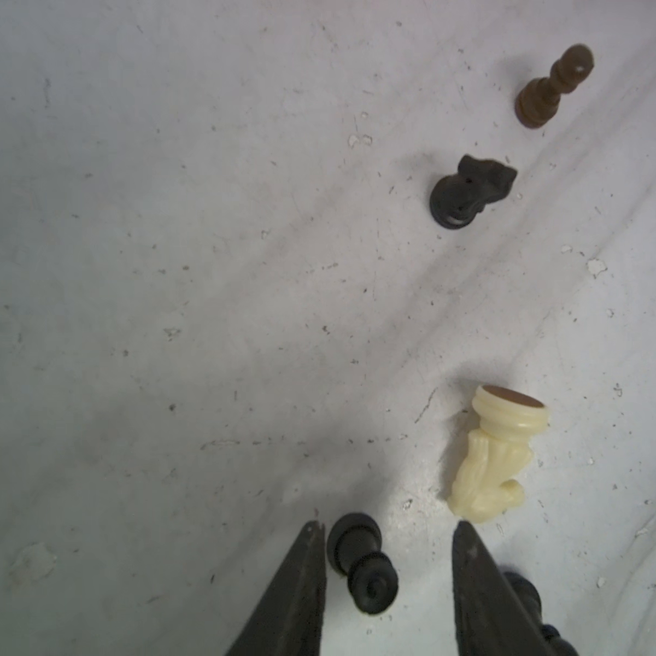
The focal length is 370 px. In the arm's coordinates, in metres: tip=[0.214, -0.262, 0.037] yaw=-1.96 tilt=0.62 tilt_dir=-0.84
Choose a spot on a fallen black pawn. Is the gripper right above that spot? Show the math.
Fallen black pawn: at (359, 562)
Spot straight below the gripper: (361, 509)
Error right in the picture ~ -0.003 m
Error up in the picture ~ -0.008 m
Picture right, in the arm's axes = (cos(yaw), sin(yaw)) = (cos(-1.96), sin(-1.96)) = (-0.379, -0.925)
Picture up, in the arm's axes = (-sin(yaw), cos(yaw)) = (0.925, -0.379)
Move = error right * picture right + error up * picture up = -0.003 * (-0.379, -0.925) + (-0.008) * (0.925, -0.379) = (-0.006, 0.006) m
New position = tip + move = (0.214, -0.262) + (-0.006, 0.006) = (0.208, -0.256) m
Length of the move = sqrt((-0.006)**2 + 0.006**2) = 0.008 m
Lined up (within 0.02 m)? 0.008 < 0.02, so yes
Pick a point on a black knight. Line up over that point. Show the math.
Black knight: at (470, 193)
Spot straight below the gripper: (361, 509)
Error right in the picture ~ 0.032 m
Error up in the picture ~ 0.092 m
Picture right, in the arm's axes = (cos(yaw), sin(yaw)) = (cos(-1.96), sin(-1.96)) = (-0.379, -0.925)
Picture up, in the arm's axes = (-sin(yaw), cos(yaw)) = (0.925, -0.379)
Move = error right * picture right + error up * picture up = 0.032 * (-0.379, -0.925) + 0.092 * (0.925, -0.379) = (0.073, -0.064) m
New position = tip + move = (0.214, -0.262) + (0.073, -0.064) = (0.287, -0.326) m
Length of the move = sqrt(0.073**2 + (-0.064)**2) = 0.097 m
Lined up already (within 0.02 m)? 0.097 >= 0.02, so no
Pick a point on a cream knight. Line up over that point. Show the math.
Cream knight: at (496, 454)
Spot straight below the gripper: (361, 509)
Error right in the picture ~ 0.041 m
Error up in the picture ~ 0.016 m
Picture right, in the arm's axes = (cos(yaw), sin(yaw)) = (cos(-1.96), sin(-1.96)) = (-0.379, -0.925)
Picture up, in the arm's axes = (-sin(yaw), cos(yaw)) = (0.925, -0.379)
Move = error right * picture right + error up * picture up = 0.041 * (-0.379, -0.925) + 0.016 * (0.925, -0.379) = (-0.001, -0.044) m
New position = tip + move = (0.214, -0.262) + (-0.001, -0.044) = (0.213, -0.306) m
Length of the move = sqrt((-0.001)**2 + (-0.044)**2) = 0.044 m
Lined up already (within 0.02 m)? 0.044 >= 0.02, so no
